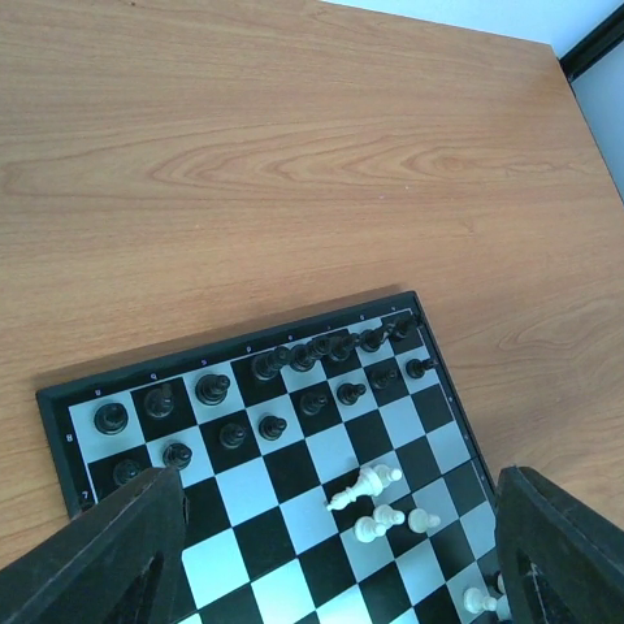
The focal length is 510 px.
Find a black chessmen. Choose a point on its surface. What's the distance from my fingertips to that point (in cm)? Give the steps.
Where the fingertips would meet: at (341, 497), depth ≈ 9.5 cm
Black chessmen: at (112, 416), depth ≈ 28.5 cm
Ahead = object depth - fingertip depth = 28.5 - 9.5 = 19.0 cm
Right of the fingertips ≈ -12.7 cm
Down from the fingertips ≈ 2.3 cm
Distance = sqrt(ahead^2 + right^2 + down^2) = sqrt(19.0^2 + (-12.7)^2 + 2.3^2) = 23.0 cm
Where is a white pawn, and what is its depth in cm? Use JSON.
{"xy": [421, 520], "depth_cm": 35.4}
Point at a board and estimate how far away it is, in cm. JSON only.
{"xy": [271, 558], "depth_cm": 30.2}
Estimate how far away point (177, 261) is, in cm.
35.1
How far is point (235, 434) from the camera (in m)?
0.311
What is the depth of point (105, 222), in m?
0.336
